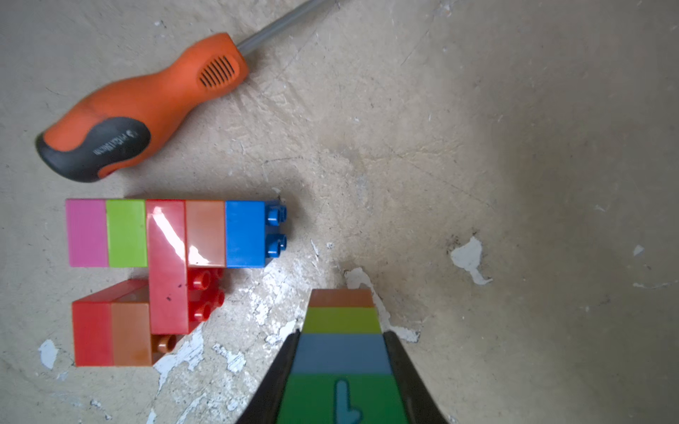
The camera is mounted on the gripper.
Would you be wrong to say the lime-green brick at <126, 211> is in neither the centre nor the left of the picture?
yes
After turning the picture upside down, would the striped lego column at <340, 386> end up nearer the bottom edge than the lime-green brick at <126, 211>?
no
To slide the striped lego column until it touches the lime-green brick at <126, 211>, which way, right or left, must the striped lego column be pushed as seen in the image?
left
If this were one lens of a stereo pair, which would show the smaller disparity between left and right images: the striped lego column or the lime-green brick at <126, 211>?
the lime-green brick
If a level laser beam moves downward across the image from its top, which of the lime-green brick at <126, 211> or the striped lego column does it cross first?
the lime-green brick
